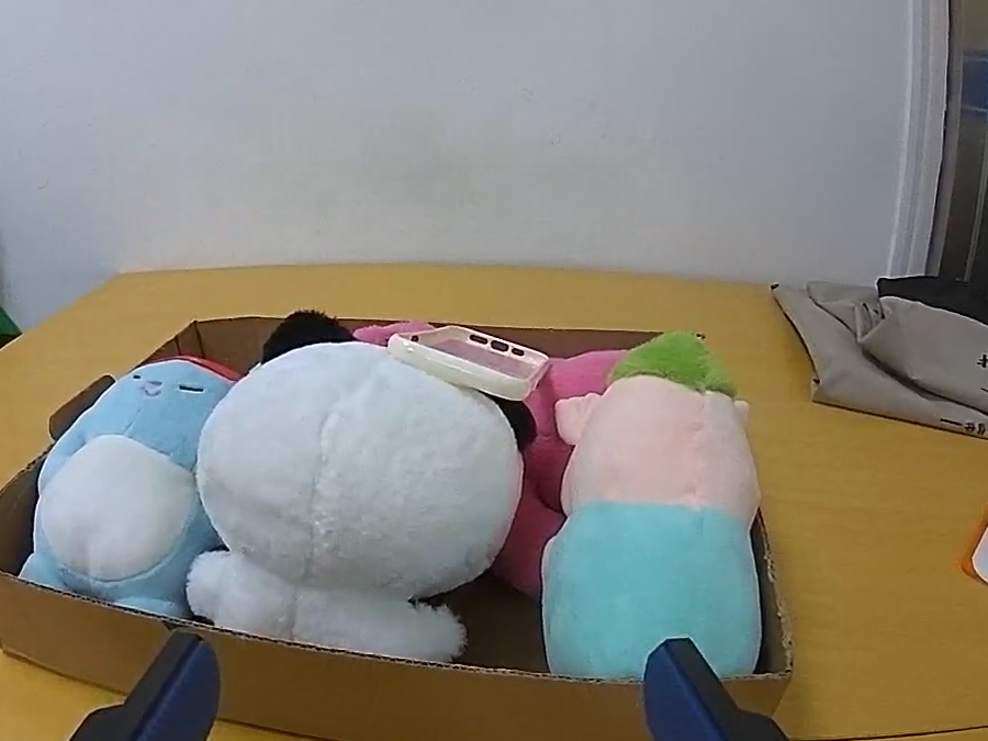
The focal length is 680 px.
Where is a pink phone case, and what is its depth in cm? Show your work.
Pixel: (471, 360)
Edges: (393, 334), (539, 381)
Apparent span = √((539 - 393)² + (381 - 334)²) = 153 px
True span ≈ 7.9 cm
Distance from the camera = focal length · true span / apparent span = 680 · 7.9 / 153 = 35.1 cm
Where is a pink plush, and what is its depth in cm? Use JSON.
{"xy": [542, 444], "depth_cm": 39.1}
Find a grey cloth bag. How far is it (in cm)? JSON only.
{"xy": [910, 355], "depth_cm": 58.1}
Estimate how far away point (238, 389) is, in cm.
32.6
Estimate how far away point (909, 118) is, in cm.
73.4
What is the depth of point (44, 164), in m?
1.002
